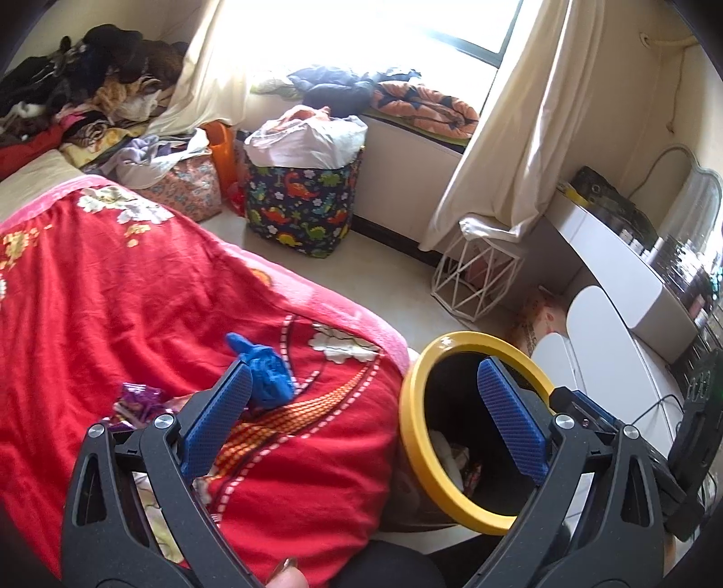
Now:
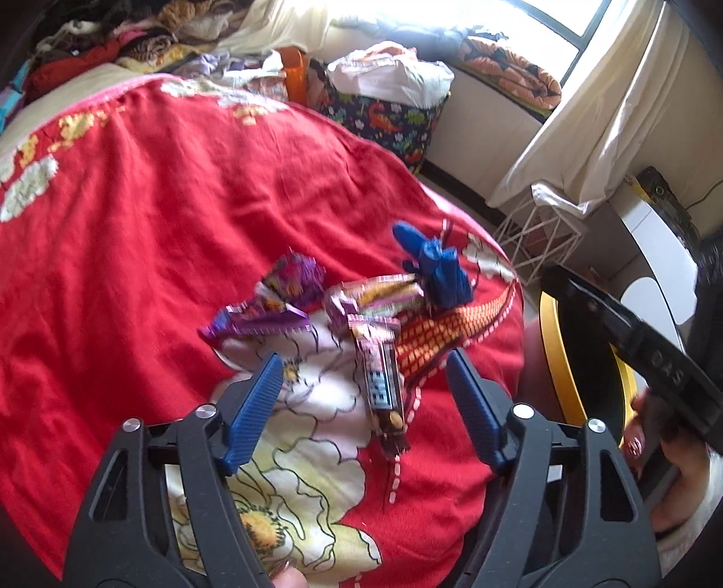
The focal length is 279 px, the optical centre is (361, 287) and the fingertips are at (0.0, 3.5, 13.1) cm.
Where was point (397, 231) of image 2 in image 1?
[228, 341]
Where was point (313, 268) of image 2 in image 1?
[143, 393]
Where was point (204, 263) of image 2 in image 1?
[93, 383]
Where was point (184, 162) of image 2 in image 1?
[80, 296]
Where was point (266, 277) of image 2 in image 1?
[119, 398]
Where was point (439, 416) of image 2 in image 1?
[254, 501]
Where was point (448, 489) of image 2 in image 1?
[268, 558]
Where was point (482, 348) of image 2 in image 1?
[307, 442]
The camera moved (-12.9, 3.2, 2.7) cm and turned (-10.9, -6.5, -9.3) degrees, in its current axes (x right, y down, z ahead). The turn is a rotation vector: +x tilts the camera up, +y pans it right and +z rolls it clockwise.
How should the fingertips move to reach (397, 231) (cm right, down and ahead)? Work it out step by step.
Same point in image 1: (228, 341)
Lens distortion: too large to triangulate
Depth by eye ≈ 22.5 cm
Right of the camera ≈ 3.0 cm
Down from the camera ≈ -4.7 cm
From the fingertips = (right, down, depth) − fingertips = (3.0, -4.7, 22.5) − (0.0, 3.5, 13.1) = (3.0, -8.2, 9.4) cm
Between the fingers? no
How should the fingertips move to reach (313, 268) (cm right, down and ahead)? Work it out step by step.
Same point in image 1: (143, 393)
Lens distortion: too large to triangulate
Depth by eye ≈ 15.1 cm
Right of the camera = (x − centre x) × depth / focal length = (313 − 361) × 15.1 / 279 = -2.6 cm
Down from the camera = (y − centre y) × depth / focal length = (268 − 287) × 15.1 / 279 = -1.0 cm
From the fingertips = (right, down, depth) − fingertips = (-2.6, -1.0, 15.1) − (0.0, 3.5, 13.1) = (-2.6, -4.5, 2.0) cm
Between the fingers? no
